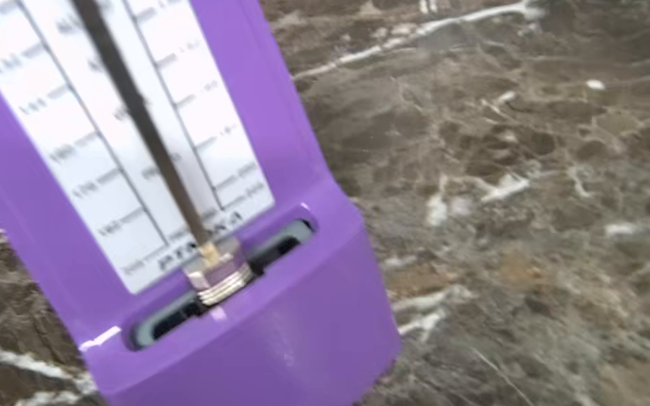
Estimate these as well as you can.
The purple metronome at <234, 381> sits 11 centimeters from the camera.
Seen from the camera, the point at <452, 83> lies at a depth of 26 centimeters.
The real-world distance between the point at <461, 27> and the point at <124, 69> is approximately 25 centimeters.
